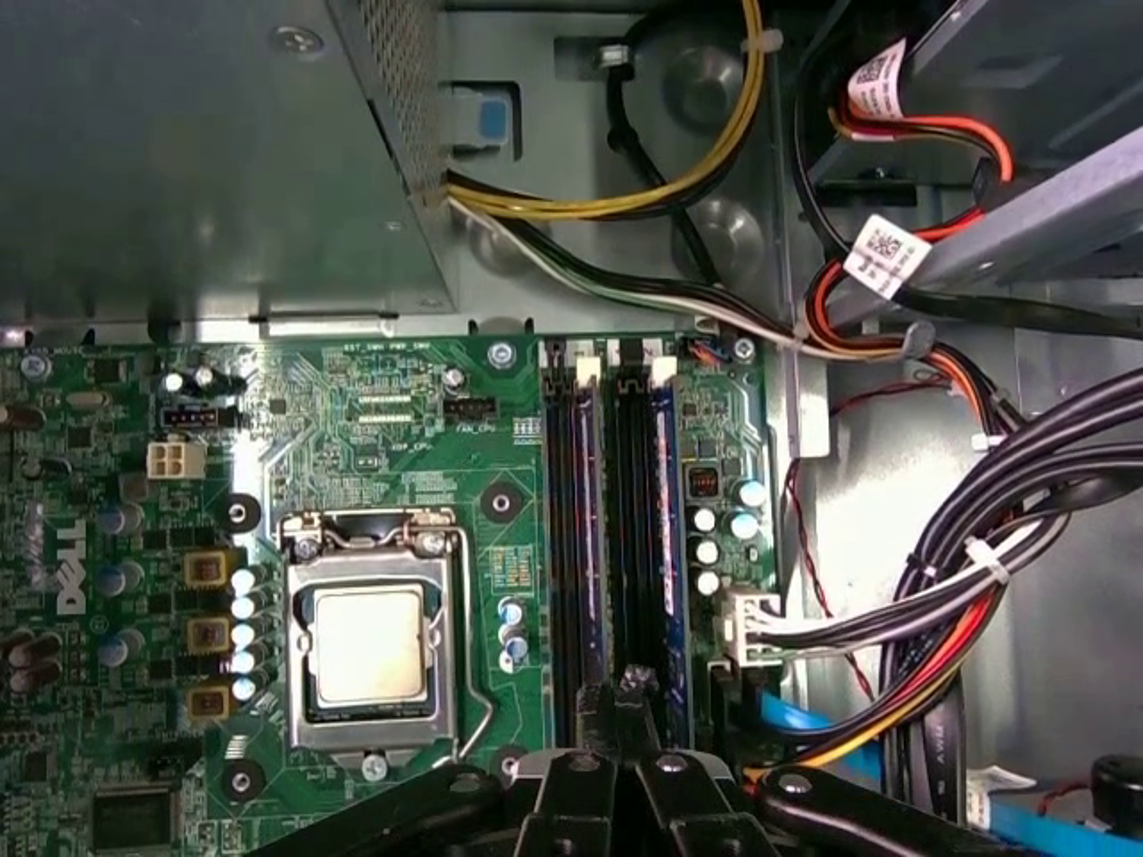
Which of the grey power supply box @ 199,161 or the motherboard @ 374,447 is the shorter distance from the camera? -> the grey power supply box
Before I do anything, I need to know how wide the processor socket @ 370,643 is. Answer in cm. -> 3.0 centimetres
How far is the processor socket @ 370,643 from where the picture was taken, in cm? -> 19.7 centimetres
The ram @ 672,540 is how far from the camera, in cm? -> 19.0 centimetres
